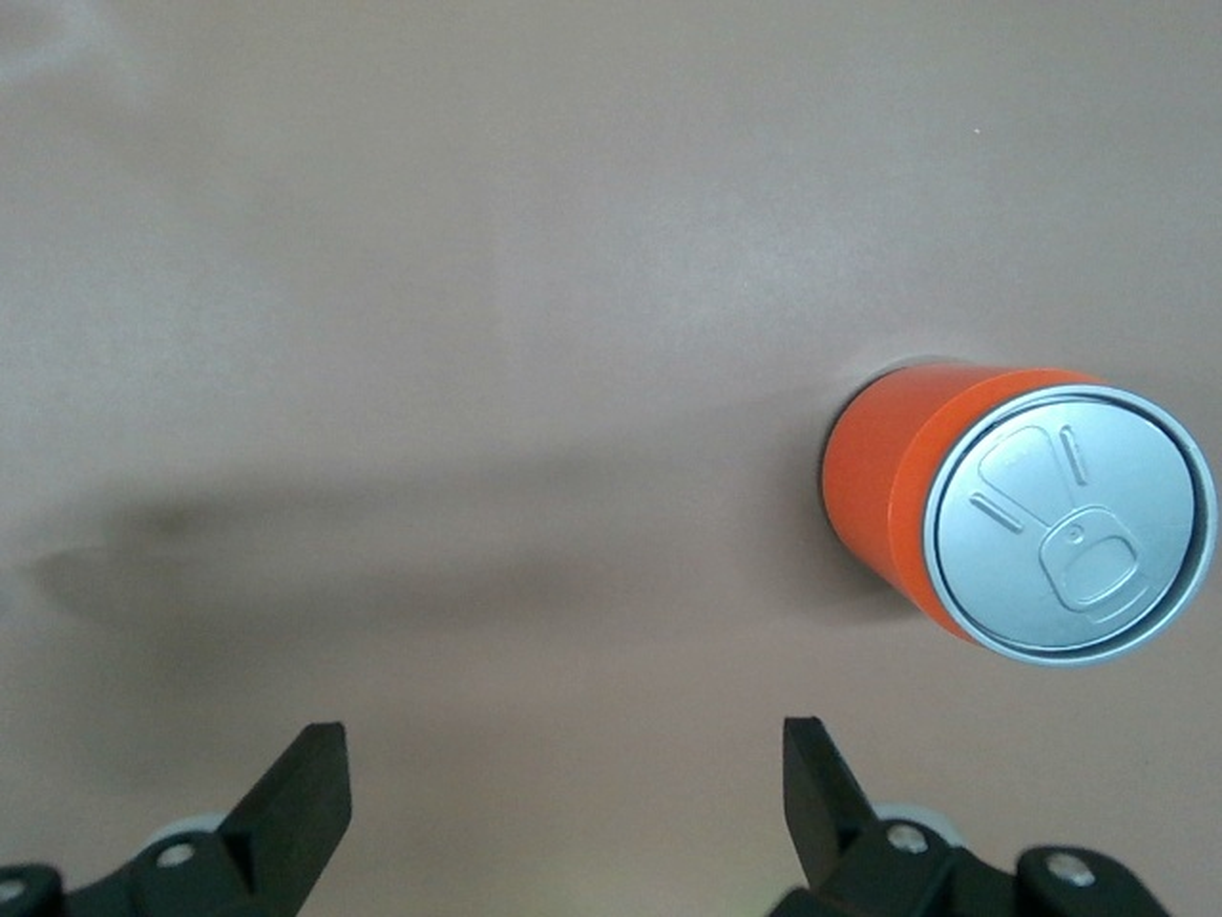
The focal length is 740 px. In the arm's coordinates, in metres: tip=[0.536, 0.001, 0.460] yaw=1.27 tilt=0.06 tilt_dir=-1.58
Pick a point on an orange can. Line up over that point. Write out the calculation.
Orange can: pixel (993, 518)
Going straight down, the gripper lands at: (627, 459)
Offset right in the picture: about 0.218 m
Offset up in the picture: about -0.011 m
Picture right, in the arm's axes = (cos(yaw), sin(yaw)) = (cos(1.27), sin(1.27)) = (0.296, 0.955)
Picture up, in the arm's axes = (-sin(yaw), cos(yaw)) = (-0.955, 0.296)
Move = offset right * picture right + offset up * picture up = 0.218 * (0.296, 0.955) + (-0.011) * (-0.955, 0.296) = (0.075, 0.205) m
Goal = tip + move = (0.536, 0.001) + (0.075, 0.205) = (0.611, 0.206) m
Length of the move = sqrt(0.075^2 + 0.205^2) = 0.218 m
Lined up to begin with (within 0.02 m)? 0.218 >= 0.02, so no
